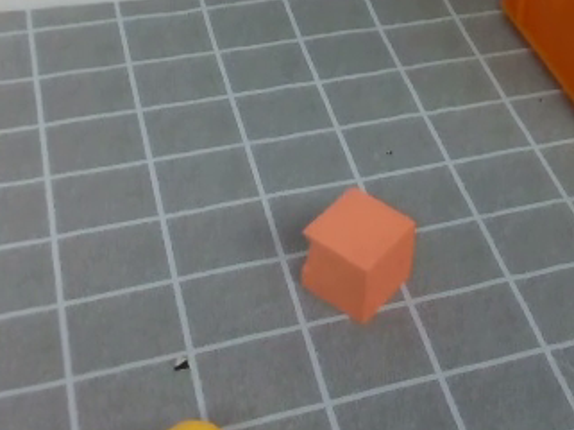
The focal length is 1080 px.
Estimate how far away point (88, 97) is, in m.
0.591
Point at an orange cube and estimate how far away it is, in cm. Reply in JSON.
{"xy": [360, 260], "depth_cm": 46.6}
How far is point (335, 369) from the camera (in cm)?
46.4
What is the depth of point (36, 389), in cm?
44.6
